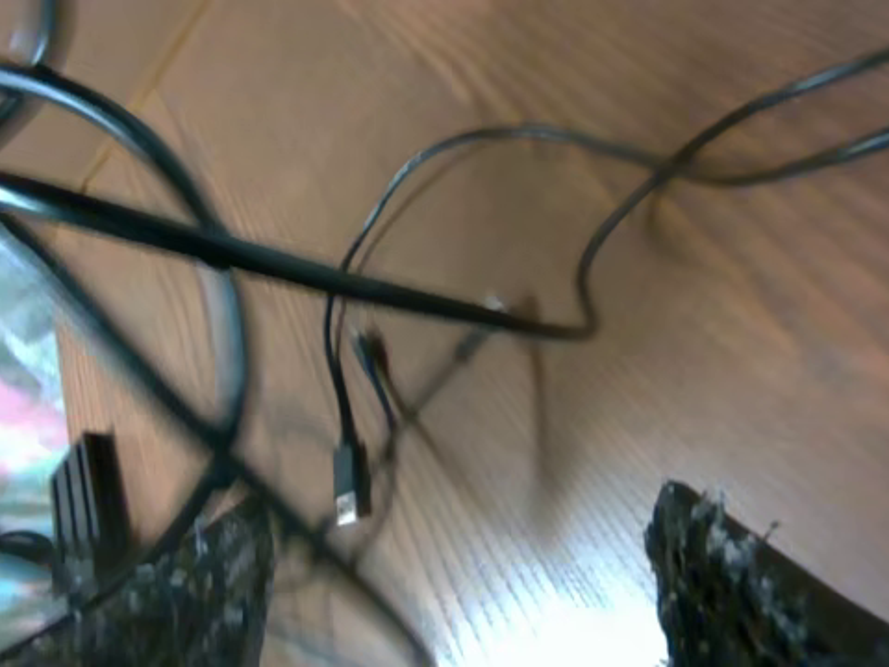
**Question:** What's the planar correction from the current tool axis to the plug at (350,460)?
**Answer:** It's 2.1 in to the left and 4.9 in down.

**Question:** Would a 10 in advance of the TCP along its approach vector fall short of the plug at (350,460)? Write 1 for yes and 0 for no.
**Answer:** 0

